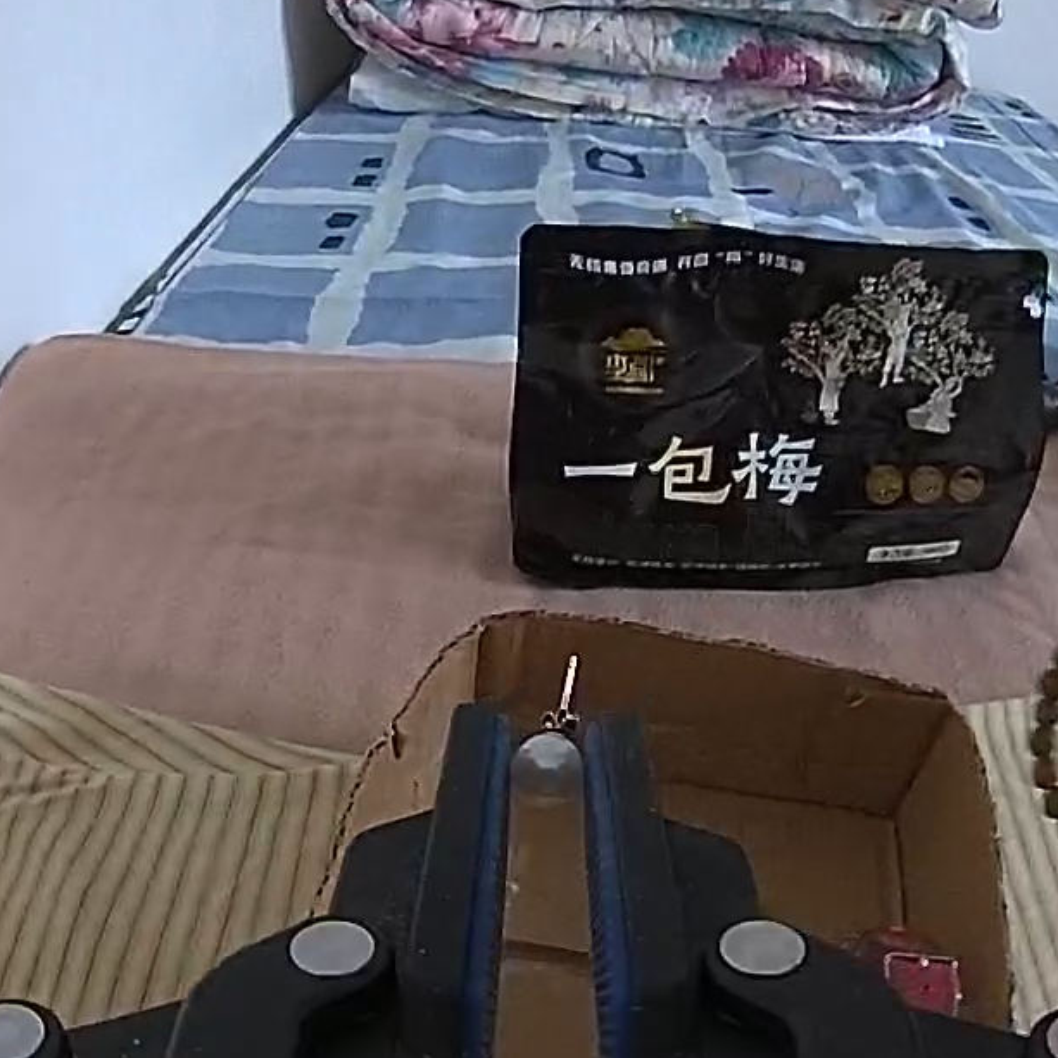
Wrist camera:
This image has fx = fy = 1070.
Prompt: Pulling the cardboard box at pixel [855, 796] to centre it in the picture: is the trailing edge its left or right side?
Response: right

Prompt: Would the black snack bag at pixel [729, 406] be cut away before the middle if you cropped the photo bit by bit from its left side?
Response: no

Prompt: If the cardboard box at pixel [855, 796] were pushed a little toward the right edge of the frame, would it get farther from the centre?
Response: yes

